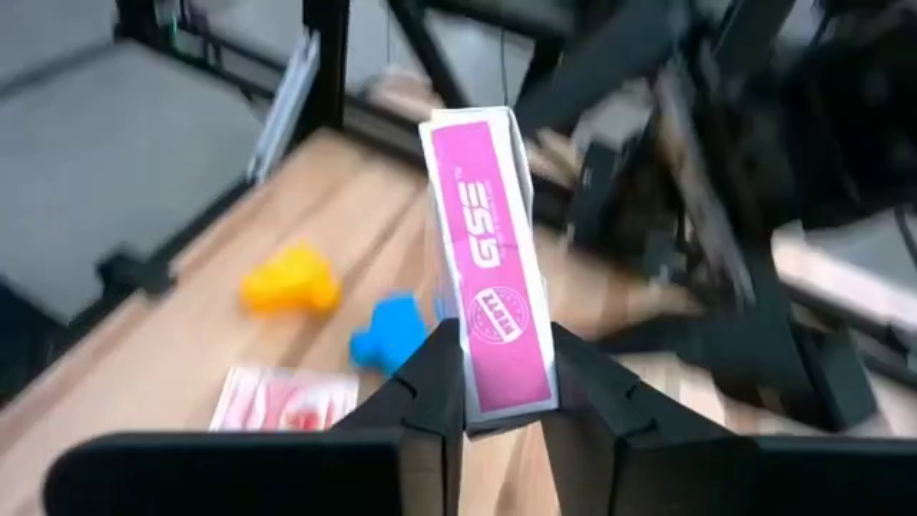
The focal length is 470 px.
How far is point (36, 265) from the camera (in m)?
1.225
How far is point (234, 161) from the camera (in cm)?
161.1
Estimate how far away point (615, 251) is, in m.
0.502
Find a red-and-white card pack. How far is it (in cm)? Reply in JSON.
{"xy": [281, 400], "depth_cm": 32.1}
